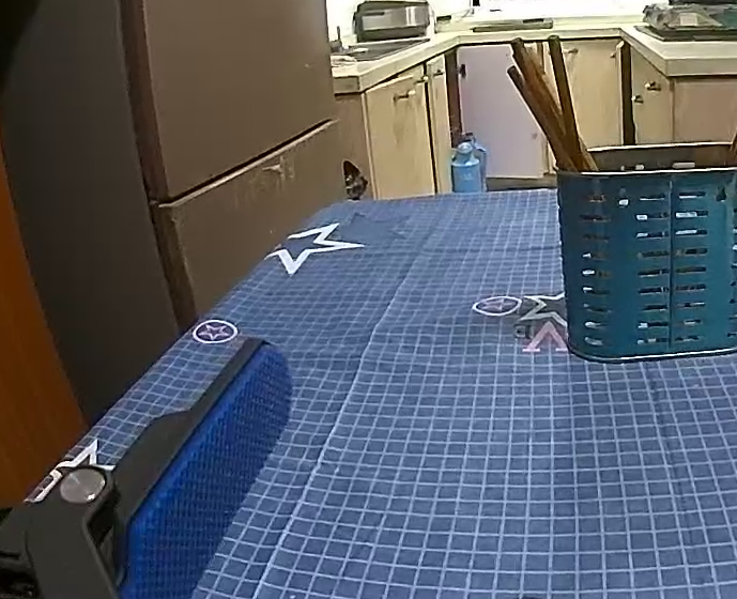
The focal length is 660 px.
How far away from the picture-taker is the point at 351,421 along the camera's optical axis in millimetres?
437

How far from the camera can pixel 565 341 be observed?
48.0cm

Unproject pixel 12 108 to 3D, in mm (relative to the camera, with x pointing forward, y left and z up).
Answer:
(928, 600, 260)

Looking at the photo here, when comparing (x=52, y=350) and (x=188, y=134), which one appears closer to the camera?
(x=188, y=134)

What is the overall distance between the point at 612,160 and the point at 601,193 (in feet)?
0.203

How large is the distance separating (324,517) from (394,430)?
0.086 meters

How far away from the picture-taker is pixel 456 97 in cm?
291.4

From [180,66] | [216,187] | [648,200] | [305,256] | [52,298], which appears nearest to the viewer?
[648,200]

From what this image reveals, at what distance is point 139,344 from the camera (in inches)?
39.60

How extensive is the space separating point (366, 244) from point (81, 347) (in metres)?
0.620

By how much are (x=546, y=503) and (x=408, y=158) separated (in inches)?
72.01

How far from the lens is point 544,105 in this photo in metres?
0.379

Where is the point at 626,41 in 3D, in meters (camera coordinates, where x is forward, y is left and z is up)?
(2.454, -1.063, 1.082)

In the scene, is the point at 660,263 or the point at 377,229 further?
the point at 377,229

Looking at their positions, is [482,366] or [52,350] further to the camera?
[52,350]

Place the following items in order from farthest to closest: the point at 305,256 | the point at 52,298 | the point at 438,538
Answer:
the point at 52,298 > the point at 305,256 > the point at 438,538

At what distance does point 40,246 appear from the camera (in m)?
1.013

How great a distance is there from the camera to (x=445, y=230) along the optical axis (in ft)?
2.423

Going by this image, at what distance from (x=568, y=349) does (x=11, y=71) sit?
36.56 inches

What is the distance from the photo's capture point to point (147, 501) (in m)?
0.086

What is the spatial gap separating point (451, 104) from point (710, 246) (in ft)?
8.503

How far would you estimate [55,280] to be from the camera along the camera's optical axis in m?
1.029

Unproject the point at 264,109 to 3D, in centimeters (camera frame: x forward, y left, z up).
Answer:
(105.4, 18.1, 30.2)
